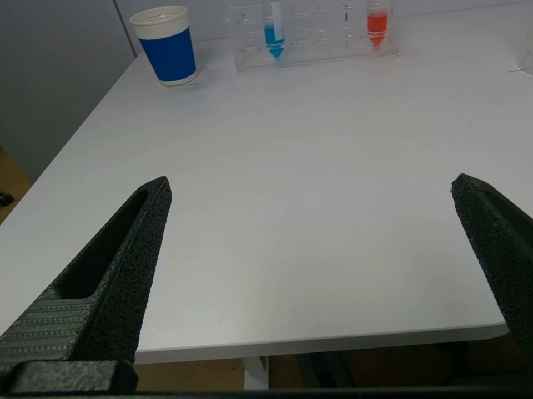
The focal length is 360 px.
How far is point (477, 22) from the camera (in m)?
0.58
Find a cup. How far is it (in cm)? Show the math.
Position in the image: (161, 26)
Endpoints: (144, 50), (191, 42)
Span in the image = √((191 − 144)² + (50 − 42)²) = 48 px
True span ≈ 6.5 cm
Depth = focal length × true span / span in the image = 360 × 6.5 / 48 = 48.8 cm
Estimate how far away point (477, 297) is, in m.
0.23
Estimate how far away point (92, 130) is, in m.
0.46
